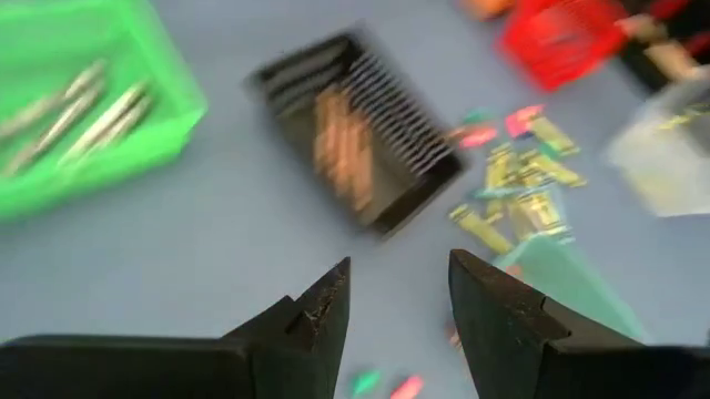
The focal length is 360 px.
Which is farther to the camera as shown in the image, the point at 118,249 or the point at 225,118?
the point at 225,118

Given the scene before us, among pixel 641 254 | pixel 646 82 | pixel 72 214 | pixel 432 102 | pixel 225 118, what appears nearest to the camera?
pixel 72 214

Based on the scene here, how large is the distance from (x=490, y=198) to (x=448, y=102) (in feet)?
0.38

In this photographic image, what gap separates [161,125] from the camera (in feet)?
0.72

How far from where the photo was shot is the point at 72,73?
0.26 m

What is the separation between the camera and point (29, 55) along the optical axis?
9.35 inches

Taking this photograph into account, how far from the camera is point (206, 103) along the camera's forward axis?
0.976 feet

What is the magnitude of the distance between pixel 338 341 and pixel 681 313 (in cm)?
50.1

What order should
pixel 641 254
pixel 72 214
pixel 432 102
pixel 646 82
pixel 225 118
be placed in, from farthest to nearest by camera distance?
pixel 646 82 → pixel 641 254 → pixel 432 102 → pixel 225 118 → pixel 72 214

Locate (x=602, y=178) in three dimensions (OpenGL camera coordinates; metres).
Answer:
(0.299, 0.030, -0.436)

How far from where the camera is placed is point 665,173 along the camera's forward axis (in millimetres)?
399

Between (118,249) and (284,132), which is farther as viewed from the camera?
(284,132)

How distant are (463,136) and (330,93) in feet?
0.48

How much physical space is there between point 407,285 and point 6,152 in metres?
0.30

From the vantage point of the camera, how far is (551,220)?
14.78 inches

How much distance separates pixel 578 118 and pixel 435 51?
8.32 inches

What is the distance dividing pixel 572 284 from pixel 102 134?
1.273 ft

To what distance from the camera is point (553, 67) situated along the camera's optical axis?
1.359 feet

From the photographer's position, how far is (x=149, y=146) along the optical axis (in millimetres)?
228

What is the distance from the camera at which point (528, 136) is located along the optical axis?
41.4cm

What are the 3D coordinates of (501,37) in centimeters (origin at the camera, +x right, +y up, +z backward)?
(17.5, 20.2, -43.4)

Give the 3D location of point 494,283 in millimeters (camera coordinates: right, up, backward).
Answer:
(30, -17, -78)

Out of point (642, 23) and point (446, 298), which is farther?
point (642, 23)
